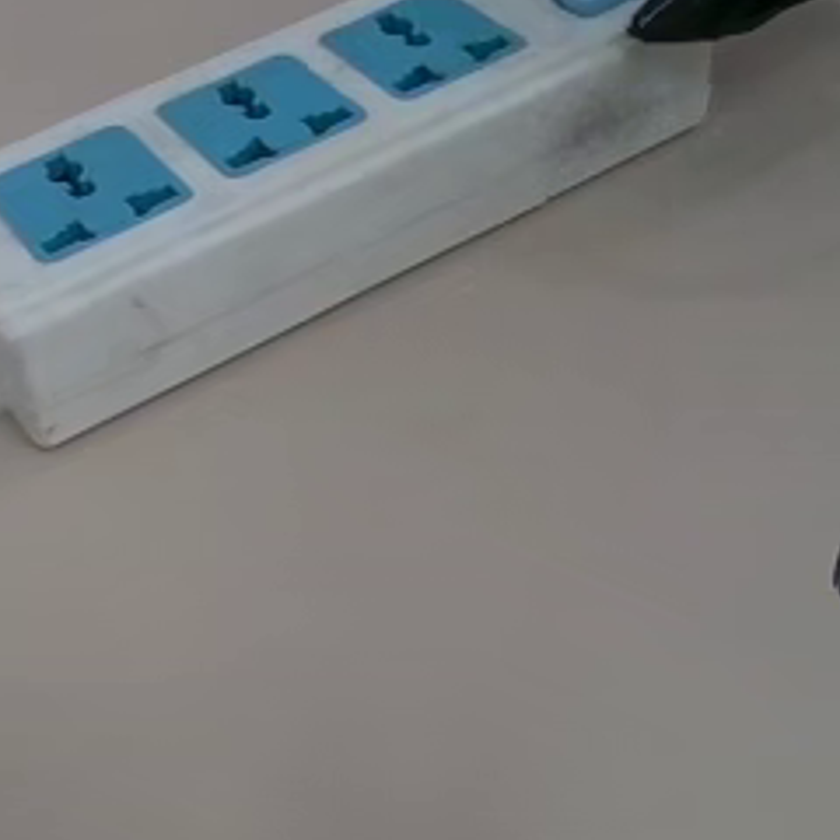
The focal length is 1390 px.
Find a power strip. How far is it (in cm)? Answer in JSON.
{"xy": [208, 211], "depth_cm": 26.7}
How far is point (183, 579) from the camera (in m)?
0.247
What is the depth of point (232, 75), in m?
0.295
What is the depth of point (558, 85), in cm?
28.6
